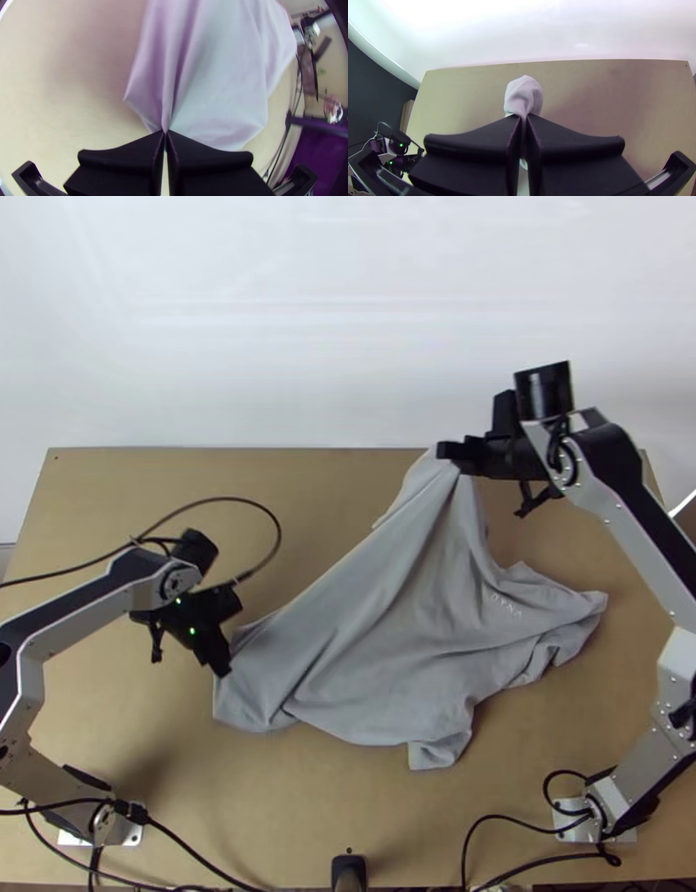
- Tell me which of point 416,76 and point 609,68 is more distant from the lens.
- point 416,76
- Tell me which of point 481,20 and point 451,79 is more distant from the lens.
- point 451,79
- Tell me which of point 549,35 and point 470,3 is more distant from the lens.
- point 549,35
